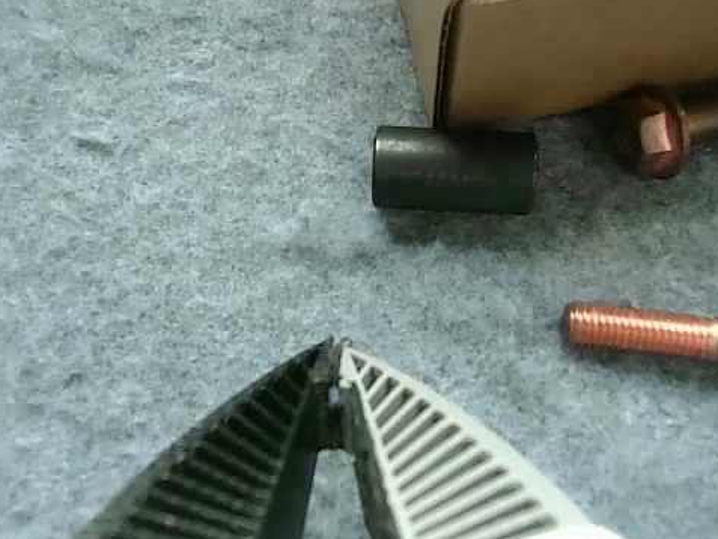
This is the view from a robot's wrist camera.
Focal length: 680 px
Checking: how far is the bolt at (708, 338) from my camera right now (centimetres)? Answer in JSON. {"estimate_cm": 13.3}
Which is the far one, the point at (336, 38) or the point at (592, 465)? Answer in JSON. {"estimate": "point at (336, 38)"}
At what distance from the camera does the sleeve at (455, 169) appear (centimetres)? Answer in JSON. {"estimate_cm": 14.1}
